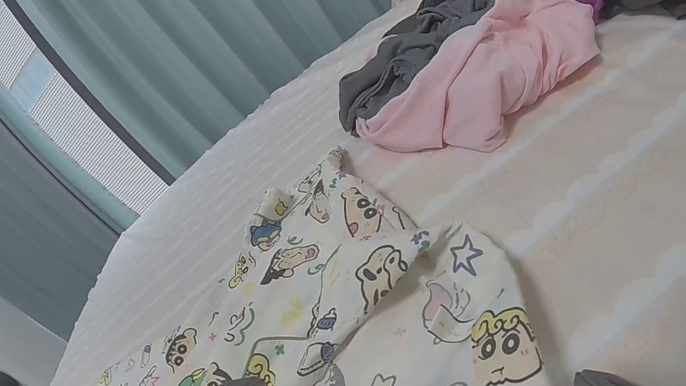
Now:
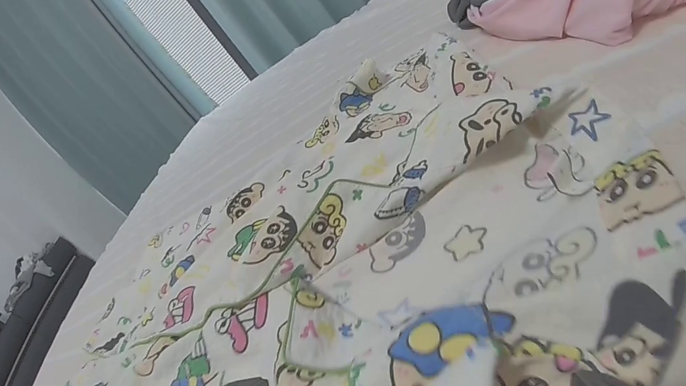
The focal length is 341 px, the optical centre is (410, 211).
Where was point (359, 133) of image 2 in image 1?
[272, 272]
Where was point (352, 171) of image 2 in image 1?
[273, 319]
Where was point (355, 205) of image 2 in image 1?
[280, 360]
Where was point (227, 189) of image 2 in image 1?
[162, 327]
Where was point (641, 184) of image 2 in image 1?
[506, 348]
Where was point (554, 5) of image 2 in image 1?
[430, 118]
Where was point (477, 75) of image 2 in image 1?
[368, 213]
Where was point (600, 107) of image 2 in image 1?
[474, 242]
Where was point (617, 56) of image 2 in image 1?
[494, 166]
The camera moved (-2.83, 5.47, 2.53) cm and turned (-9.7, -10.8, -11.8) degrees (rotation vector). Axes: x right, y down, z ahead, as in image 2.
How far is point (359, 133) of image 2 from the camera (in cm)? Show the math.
Match in image 1: (272, 272)
Lens distortion: too large to triangulate
Estimated depth ≈ 30.7 cm
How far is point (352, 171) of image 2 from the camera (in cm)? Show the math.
Match in image 1: (273, 319)
Lens distortion: too large to triangulate
Estimated depth ≈ 26.8 cm
